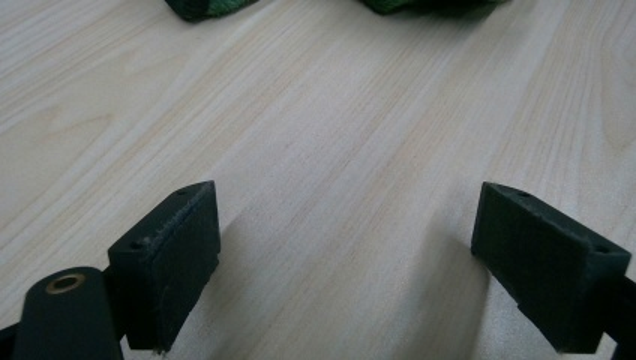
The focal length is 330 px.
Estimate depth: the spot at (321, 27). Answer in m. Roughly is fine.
0.15
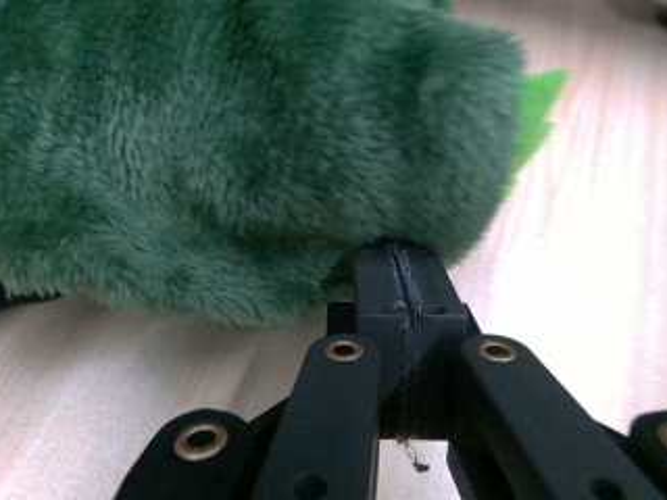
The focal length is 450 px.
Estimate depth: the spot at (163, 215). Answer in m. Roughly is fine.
0.11
